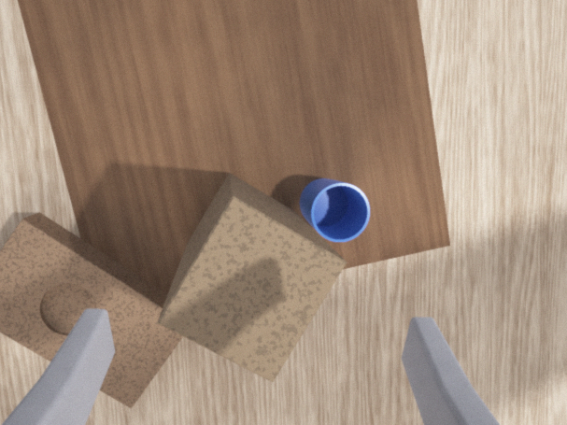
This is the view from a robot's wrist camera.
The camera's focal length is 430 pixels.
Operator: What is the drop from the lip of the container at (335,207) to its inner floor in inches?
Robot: 2 inches
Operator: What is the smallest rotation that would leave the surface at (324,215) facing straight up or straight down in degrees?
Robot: 0 deg
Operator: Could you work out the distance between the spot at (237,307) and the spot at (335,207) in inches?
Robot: 6 inches
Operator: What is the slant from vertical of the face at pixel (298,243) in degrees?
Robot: 89 deg
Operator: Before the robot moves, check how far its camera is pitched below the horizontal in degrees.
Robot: 78 deg
